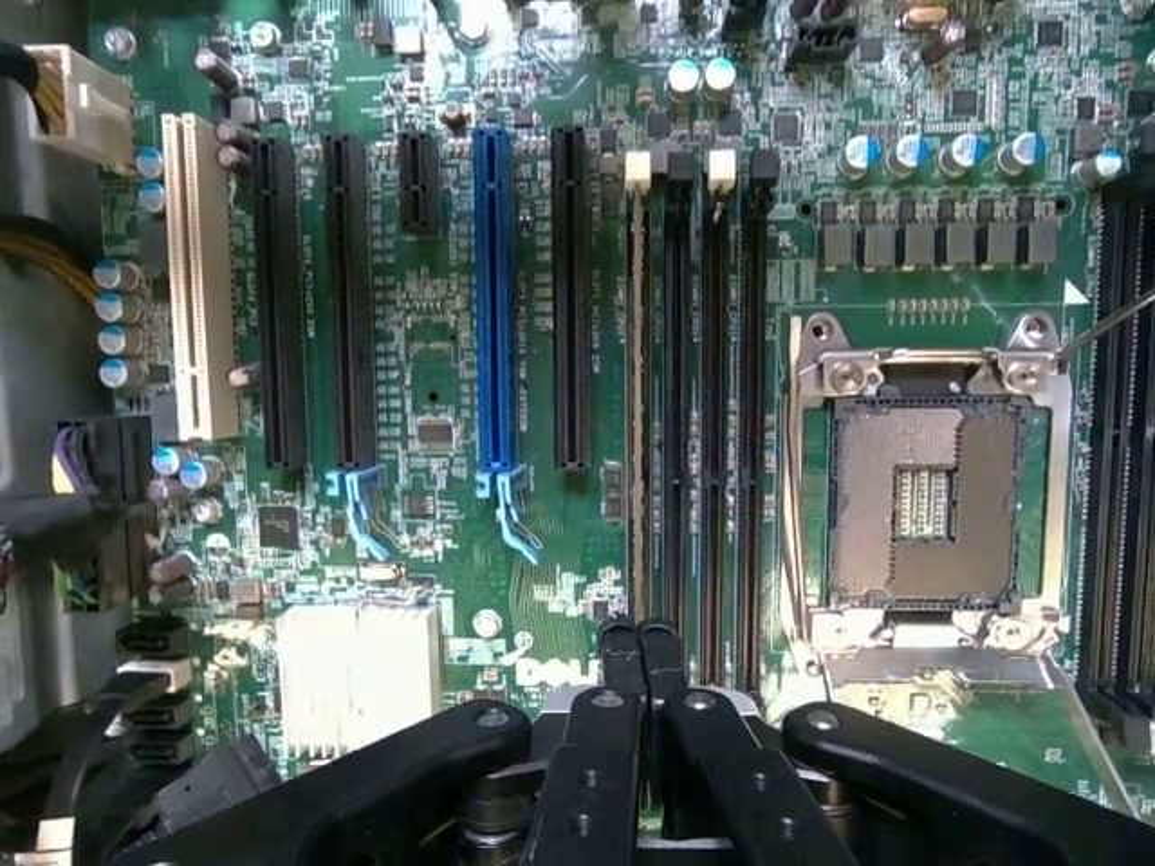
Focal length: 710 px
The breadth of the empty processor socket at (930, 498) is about 4.9 centimetres.
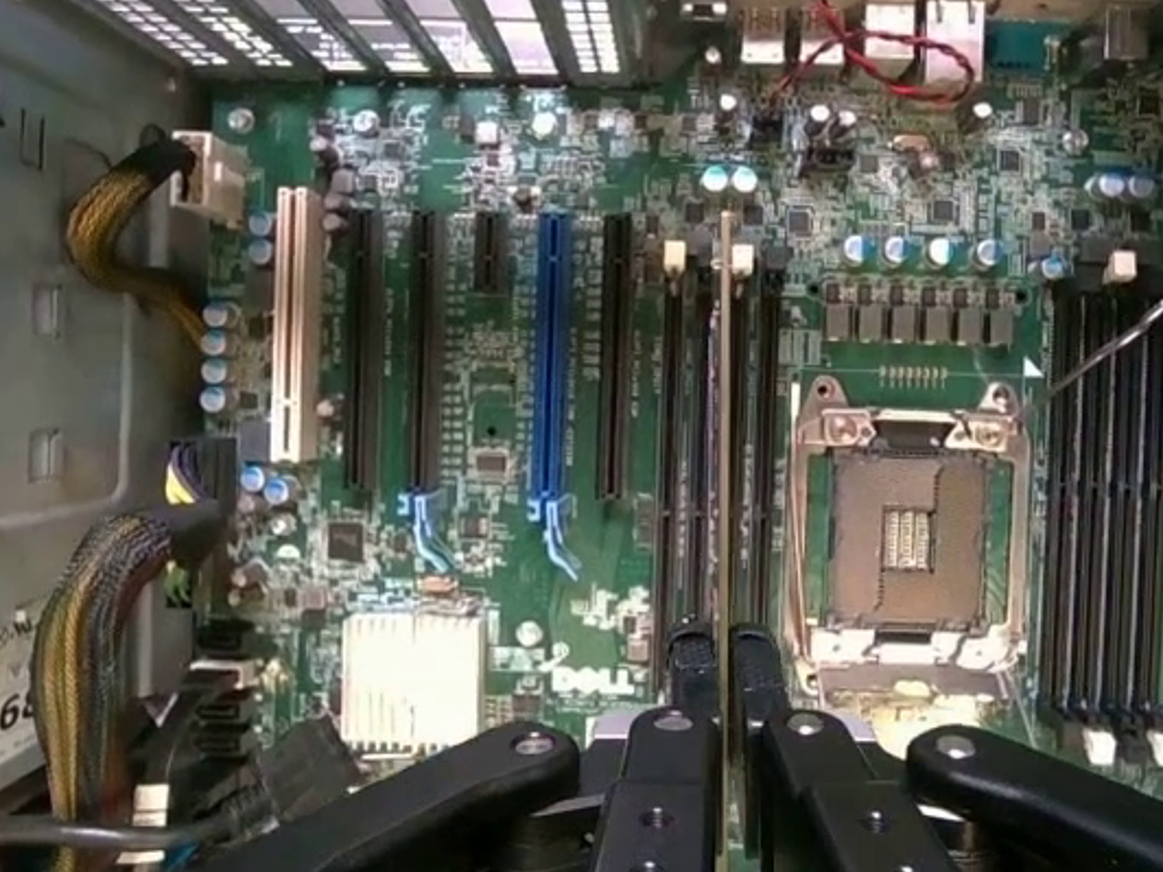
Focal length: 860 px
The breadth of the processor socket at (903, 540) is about 7.6 centimetres.
